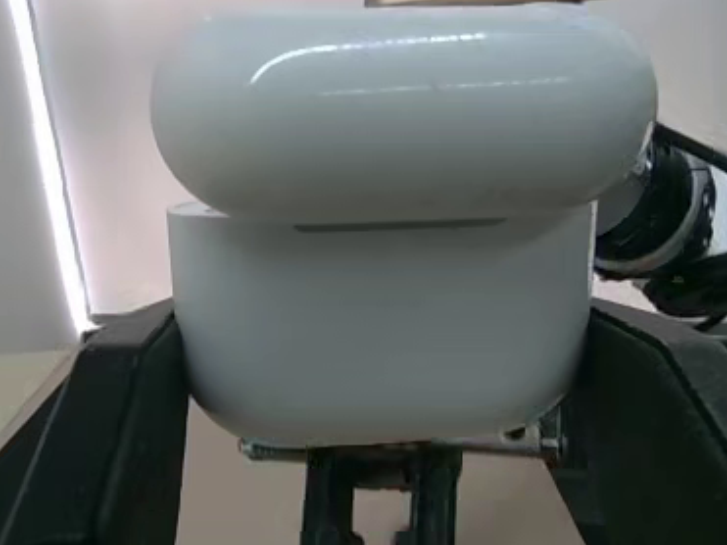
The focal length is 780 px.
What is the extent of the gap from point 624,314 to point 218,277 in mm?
47

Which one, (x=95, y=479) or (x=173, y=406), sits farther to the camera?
(x=173, y=406)

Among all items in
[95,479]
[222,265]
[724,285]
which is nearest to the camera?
[95,479]

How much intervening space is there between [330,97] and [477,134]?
14 millimetres

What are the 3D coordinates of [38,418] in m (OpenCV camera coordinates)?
(-0.030, 0.013, 0.069)

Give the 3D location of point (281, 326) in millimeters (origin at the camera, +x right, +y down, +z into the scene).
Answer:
(-9, 6, 86)

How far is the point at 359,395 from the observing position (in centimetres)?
8.8

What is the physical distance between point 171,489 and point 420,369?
0.031 metres

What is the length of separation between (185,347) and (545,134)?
4.9 cm

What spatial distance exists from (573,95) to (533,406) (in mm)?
37

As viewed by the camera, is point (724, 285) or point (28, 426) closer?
point (28, 426)

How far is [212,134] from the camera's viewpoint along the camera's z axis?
0.227ft

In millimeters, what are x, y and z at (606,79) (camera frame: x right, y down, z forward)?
(22, -17, 72)

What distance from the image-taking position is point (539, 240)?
8.6 cm

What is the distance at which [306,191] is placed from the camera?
0.074 metres

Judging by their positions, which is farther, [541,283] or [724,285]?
[724,285]

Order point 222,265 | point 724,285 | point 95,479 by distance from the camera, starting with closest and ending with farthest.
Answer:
point 95,479 < point 222,265 < point 724,285

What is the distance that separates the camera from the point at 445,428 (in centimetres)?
8.9

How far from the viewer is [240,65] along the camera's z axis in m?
0.067

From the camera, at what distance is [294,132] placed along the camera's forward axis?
0.070 m

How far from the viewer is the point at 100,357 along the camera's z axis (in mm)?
79

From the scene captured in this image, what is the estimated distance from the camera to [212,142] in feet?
0.229
